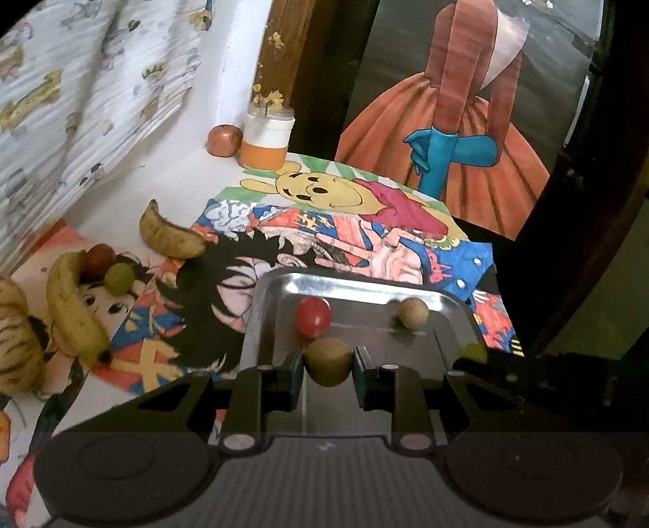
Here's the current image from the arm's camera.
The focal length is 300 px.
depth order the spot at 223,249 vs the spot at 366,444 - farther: the spot at 223,249
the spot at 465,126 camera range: 630 millimetres
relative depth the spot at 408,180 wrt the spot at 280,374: 645 millimetres
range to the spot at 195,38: 284 millimetres
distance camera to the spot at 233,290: 247 millimetres
